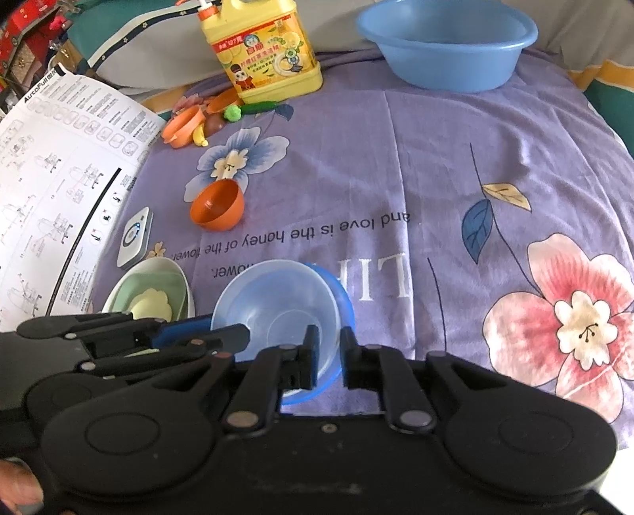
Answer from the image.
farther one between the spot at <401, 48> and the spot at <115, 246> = The spot at <115, 246>
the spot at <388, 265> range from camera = 0.241 m
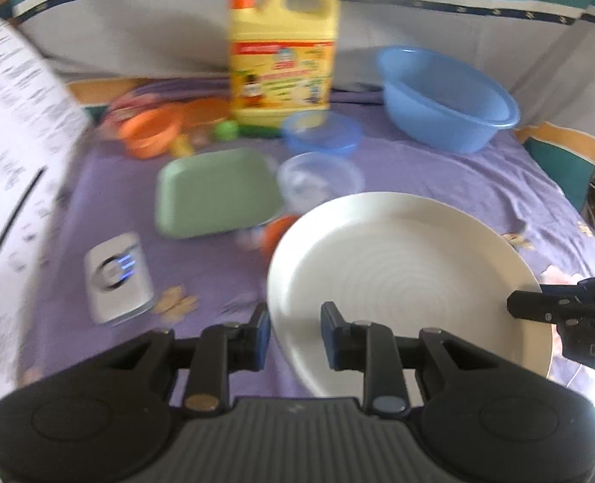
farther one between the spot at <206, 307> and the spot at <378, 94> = The spot at <378, 94>
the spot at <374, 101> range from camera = 0.555 m
